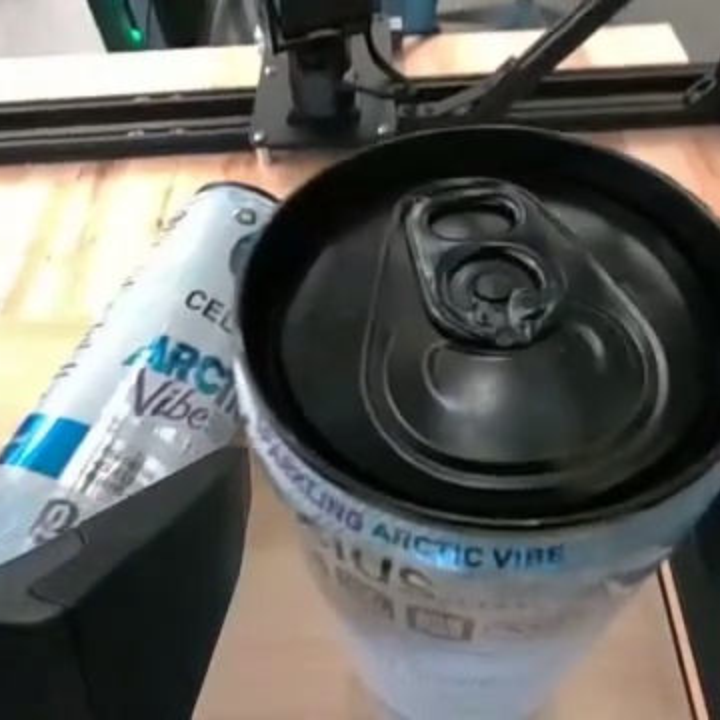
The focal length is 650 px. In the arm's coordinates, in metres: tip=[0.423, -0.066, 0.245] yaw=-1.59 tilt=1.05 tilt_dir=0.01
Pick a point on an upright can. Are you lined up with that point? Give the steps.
Upright can: at (499, 401)
Going straight down, the gripper lands at: (463, 478)
Gap right in the image ≈ 0.002 m
Gap up in the image ≈ -0.010 m, ignoring height (the point only appears above the landing spot because of the viewpoint)
Image right, in the arm's axes = (cos(yaw), sin(yaw)) = (cos(-1.59), sin(-1.59)) = (-0.019, -1.000)
Image up, in the arm's axes = (-sin(yaw), cos(yaw)) = (1.000, -0.019)
Move = gap right · image right + gap up · image up = 0.002 · (-0.019, -1.000) + (-0.010) · (1.000, -0.019) = (-0.010, -0.002) m
Goal = tip + move = (0.423, -0.066) + (-0.010, -0.002) = (0.413, -0.068) m
Length of the move = √((-0.010)² + (-0.002)²) = 0.010 m
Lined up (within 0.02 m)? 0.010 < 0.02, so yes
